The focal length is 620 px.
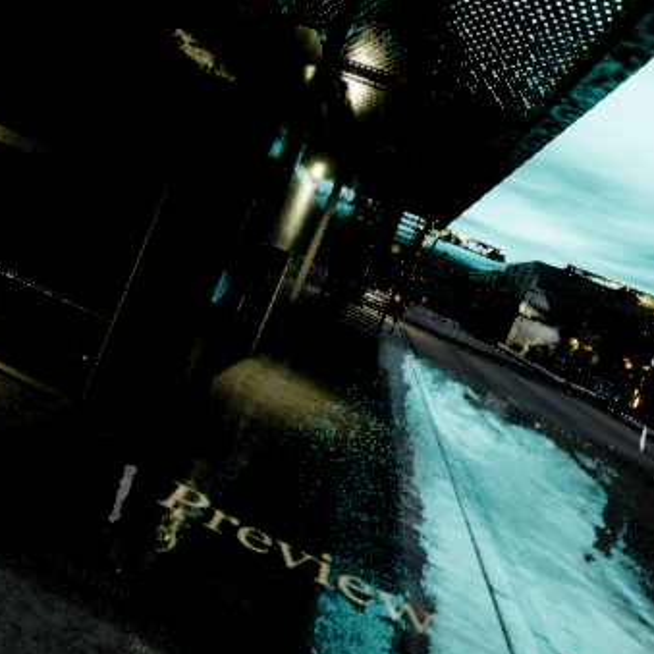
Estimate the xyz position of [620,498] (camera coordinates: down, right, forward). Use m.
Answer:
(4.09, 7.19, 16.67)

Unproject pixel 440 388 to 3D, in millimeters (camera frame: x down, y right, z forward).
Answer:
(2023, 3969, 23028)

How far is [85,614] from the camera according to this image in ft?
13.0

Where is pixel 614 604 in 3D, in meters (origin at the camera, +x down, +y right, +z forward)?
(3.57, 3.75, 9.07)

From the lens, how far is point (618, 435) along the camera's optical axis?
33.5 m

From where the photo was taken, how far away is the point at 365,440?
10.7m

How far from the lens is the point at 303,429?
981cm

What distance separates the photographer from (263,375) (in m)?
12.2

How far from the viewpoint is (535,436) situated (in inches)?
827

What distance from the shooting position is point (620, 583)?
33.0 ft

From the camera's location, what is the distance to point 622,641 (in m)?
7.99

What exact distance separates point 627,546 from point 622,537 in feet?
1.77

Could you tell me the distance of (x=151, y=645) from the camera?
3989 mm

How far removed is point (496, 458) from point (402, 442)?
449cm

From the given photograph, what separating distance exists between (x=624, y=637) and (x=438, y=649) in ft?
12.7

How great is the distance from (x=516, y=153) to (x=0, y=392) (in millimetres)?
6678

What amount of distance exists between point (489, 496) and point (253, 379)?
4647mm

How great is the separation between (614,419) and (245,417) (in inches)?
1564
